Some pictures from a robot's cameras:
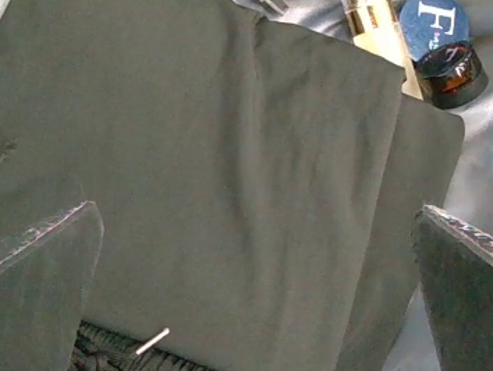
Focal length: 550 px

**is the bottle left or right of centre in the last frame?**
right

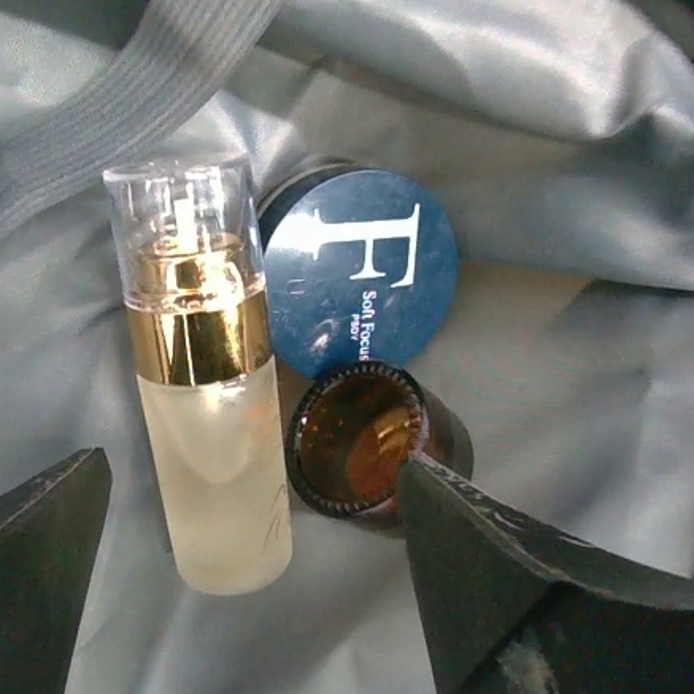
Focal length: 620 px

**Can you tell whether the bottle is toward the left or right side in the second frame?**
left

